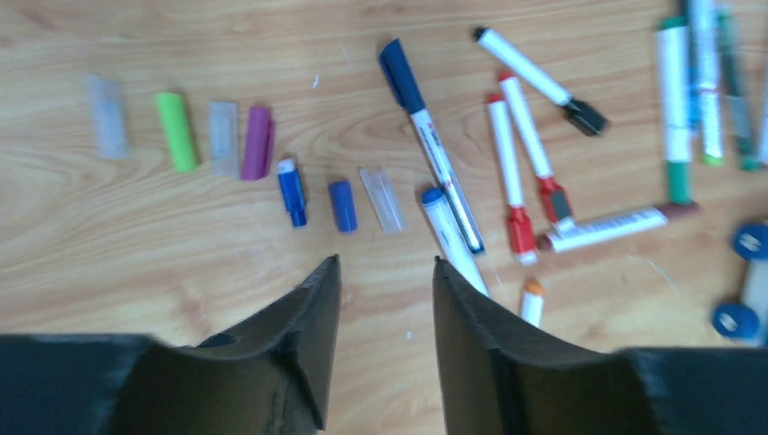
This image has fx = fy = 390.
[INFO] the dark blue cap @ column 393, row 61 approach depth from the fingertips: 13 cm
